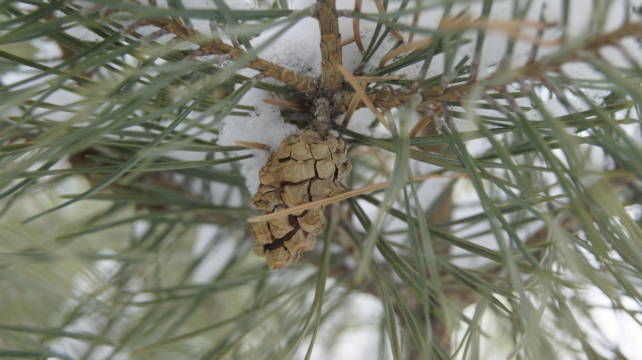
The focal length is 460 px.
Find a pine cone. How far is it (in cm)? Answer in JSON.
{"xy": [295, 187], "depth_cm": 14.8}
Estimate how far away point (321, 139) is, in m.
0.148
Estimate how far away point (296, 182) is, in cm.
14.8
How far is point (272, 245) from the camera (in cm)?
16.3
